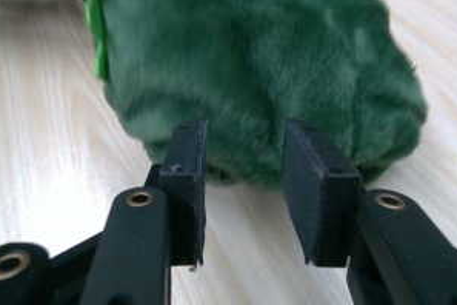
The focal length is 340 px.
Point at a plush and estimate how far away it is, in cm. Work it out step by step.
Location: (256, 51)
Edges: (96, 57), (417, 77)
Size in pixels = √((417 − 96)² + (77 − 57)²) = 322 px
True size ≈ 14.2 cm
Distance from the camera = focal length × true size / size in pixels = 340 × 14.2 / 322 = 15.0 cm
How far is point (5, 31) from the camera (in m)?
0.277
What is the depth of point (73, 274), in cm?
6.4
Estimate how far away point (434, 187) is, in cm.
16.1
